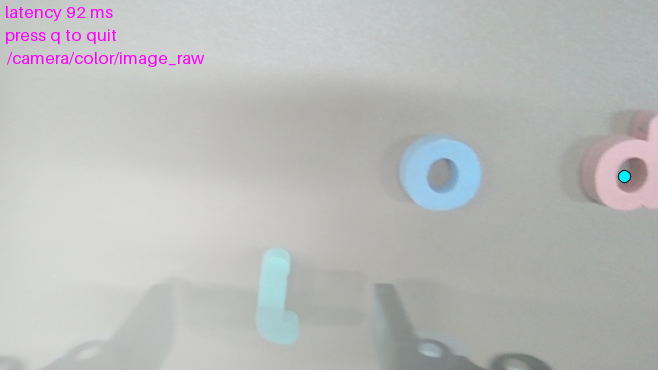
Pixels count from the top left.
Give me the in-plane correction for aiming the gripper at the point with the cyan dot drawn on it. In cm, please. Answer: right by 12.3 / up by 4.9
